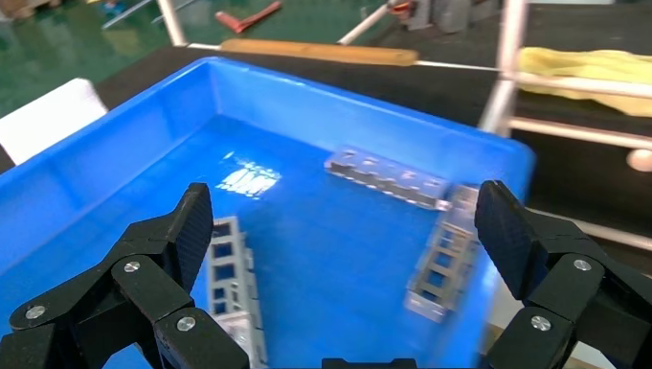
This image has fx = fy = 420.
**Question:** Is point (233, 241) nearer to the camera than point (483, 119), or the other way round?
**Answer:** point (233, 241)

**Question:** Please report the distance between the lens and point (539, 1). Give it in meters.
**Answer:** 1.397

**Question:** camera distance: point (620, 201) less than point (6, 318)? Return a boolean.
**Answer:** false

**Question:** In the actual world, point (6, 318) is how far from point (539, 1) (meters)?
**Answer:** 1.623

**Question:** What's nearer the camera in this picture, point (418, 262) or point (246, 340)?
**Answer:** point (246, 340)

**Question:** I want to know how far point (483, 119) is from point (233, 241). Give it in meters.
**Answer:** 0.344

